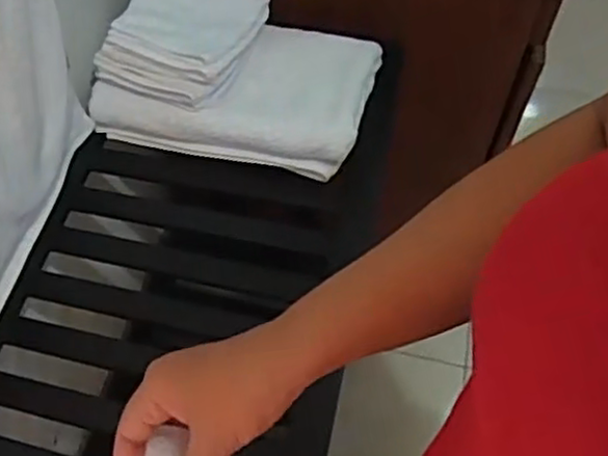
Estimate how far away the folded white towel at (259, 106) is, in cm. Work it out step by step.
Edges: (94, 82), (357, 133)
Real size ≈ 35.4 cm
Apparent size = sqrt((357 - 94)^2 + (133 - 82)^2) = 268 px
Focal length ≈ 720 px
Depth = focal length * real size / apparent size = 720 * 35.4 / 268 = 95.1 cm
